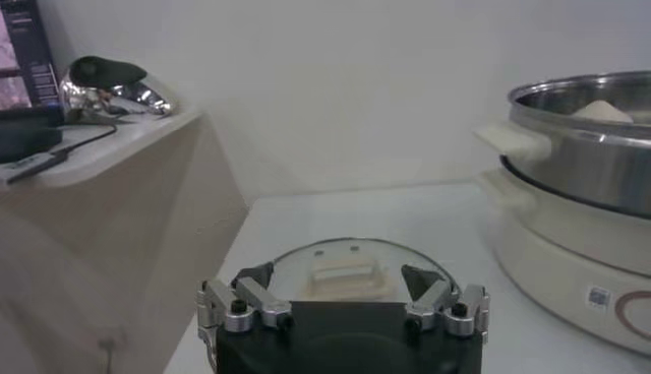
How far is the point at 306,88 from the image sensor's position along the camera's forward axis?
614 millimetres

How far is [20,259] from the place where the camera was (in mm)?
826

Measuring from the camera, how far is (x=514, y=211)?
0.349m

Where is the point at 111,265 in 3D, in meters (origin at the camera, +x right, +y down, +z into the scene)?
(-0.531, 0.190, 0.817)

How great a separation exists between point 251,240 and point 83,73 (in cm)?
39.5

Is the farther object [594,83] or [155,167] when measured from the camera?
[155,167]

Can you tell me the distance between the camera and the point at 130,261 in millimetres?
807

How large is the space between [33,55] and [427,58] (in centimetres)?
69.7

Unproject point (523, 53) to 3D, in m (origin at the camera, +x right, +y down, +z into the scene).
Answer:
(0.339, -0.233, 0.572)

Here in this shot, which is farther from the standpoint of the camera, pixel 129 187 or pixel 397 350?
pixel 129 187

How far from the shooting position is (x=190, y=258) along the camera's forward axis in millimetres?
792

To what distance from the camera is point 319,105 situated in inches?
24.61

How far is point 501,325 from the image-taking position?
35.8 cm

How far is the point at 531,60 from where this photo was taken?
0.577 meters

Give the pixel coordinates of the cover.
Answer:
(346, 254)

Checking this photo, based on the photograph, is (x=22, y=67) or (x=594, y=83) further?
(x=22, y=67)

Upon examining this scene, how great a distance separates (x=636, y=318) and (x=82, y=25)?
867mm

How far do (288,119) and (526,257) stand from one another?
0.451m
